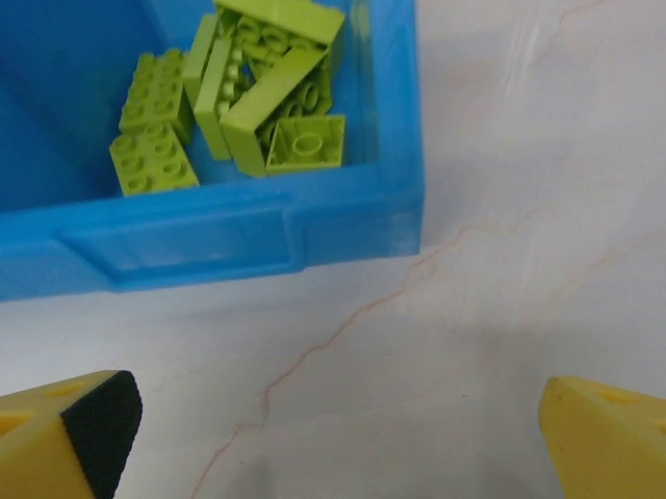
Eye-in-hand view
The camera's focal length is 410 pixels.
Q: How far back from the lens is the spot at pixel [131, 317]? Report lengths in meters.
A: 0.166 m.
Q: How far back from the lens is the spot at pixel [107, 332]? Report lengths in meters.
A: 0.164 m.
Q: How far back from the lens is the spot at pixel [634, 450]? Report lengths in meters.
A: 0.065 m.
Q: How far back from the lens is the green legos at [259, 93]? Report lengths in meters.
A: 0.189 m.
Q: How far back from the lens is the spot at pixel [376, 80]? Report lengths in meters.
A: 0.111 m.
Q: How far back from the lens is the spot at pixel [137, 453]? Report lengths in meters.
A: 0.135 m.
